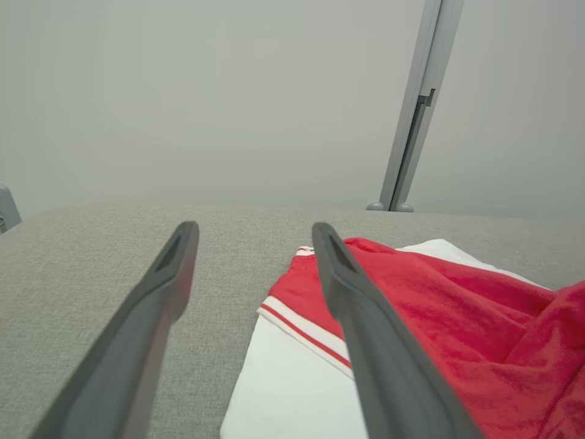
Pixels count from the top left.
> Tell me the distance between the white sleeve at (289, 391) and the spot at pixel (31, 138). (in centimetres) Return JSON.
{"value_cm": 81.4}
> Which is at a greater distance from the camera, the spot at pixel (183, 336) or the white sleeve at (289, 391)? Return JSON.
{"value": "spot at pixel (183, 336)"}
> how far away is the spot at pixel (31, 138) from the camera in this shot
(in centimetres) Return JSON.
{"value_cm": 63.3}
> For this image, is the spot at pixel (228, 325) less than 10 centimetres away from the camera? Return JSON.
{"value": false}
